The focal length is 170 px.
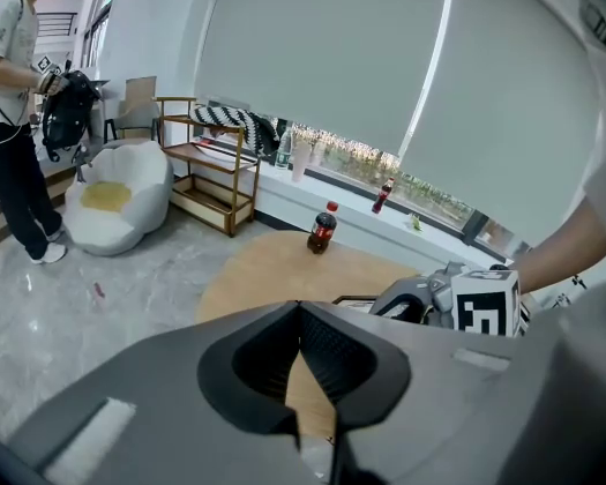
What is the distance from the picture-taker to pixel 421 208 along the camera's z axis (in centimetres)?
122.1

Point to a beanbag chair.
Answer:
(117, 209)

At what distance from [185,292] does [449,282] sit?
986mm

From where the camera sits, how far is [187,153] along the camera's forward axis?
933 mm

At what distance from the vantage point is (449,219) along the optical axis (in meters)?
1.191

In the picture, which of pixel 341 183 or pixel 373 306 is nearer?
pixel 373 306

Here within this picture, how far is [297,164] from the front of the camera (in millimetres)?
1070

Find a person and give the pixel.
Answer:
[6, 98]

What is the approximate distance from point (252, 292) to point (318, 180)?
108.8cm

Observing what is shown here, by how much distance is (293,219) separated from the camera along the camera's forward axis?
124.5 centimetres

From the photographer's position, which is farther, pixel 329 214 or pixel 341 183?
pixel 341 183

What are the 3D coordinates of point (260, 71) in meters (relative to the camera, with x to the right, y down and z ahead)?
(-0.305, -1.197, 0.859)

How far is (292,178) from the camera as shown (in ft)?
3.729

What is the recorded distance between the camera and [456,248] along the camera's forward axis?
40.44 inches

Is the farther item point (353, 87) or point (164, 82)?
point (164, 82)

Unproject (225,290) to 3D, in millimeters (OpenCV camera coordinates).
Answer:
(-168, 108, 362)

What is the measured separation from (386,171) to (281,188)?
79.5 cm

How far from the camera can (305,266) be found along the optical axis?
0.479 metres

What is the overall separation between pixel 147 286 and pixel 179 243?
0.350m
